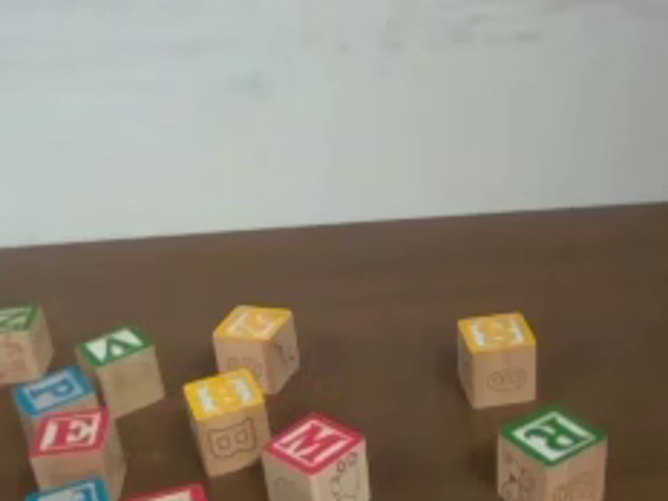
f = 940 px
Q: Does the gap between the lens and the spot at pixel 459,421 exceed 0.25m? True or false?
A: True
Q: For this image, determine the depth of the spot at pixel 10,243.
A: The spot at pixel 10,243 sits 0.653m from the camera.
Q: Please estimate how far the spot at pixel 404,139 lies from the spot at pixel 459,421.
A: The direct distance between the spot at pixel 404,139 and the spot at pixel 459,421 works out to 0.242m.
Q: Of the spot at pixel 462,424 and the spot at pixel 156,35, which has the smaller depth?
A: Of the two, the spot at pixel 462,424 and the spot at pixel 156,35, the one nearest the camera is the spot at pixel 462,424.
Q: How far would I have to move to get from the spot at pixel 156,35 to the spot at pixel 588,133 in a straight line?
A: Taking depth into account, the spot at pixel 156,35 and the spot at pixel 588,133 are 0.277m apart.
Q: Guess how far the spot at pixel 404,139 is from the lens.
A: The distance between the lens and the spot at pixel 404,139 is 0.607m.
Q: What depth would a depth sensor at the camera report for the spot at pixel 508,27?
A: The depth of the spot at pixel 508,27 is 0.574m.
